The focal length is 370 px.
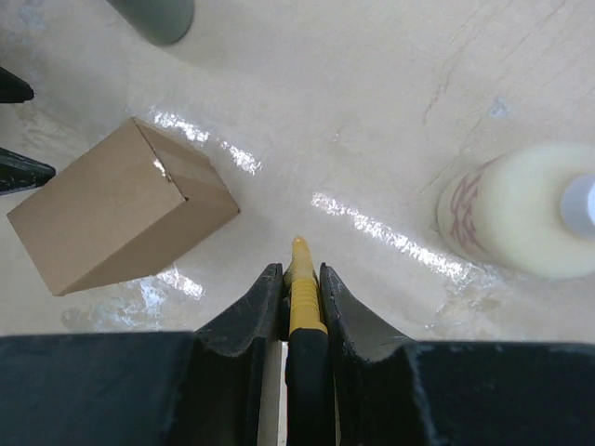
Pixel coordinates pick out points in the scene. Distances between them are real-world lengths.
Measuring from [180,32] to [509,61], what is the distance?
28.2 cm

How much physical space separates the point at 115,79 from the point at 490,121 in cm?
33.3

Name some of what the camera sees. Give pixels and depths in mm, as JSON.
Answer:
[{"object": "box", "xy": [116, 209], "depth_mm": 212}]

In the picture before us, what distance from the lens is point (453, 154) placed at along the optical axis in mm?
306

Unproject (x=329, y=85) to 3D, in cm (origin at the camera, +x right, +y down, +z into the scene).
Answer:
(2.1, -12.4, 31.4)

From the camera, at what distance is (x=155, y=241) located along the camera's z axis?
9.46 inches

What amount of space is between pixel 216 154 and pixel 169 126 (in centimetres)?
5.0

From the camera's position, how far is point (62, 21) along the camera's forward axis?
33.5 cm

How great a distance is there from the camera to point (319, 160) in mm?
315

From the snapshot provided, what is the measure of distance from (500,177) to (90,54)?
0.36 metres

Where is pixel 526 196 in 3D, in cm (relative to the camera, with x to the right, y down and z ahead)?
(11.3, -1.6, 18.5)

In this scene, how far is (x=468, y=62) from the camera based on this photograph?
304mm

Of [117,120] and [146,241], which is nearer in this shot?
[146,241]

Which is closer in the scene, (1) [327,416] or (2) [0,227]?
(1) [327,416]

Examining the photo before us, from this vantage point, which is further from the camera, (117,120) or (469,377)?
(117,120)

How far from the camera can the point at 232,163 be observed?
1.057 ft

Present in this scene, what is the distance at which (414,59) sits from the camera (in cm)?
30.8

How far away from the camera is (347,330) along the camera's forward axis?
0.08 metres
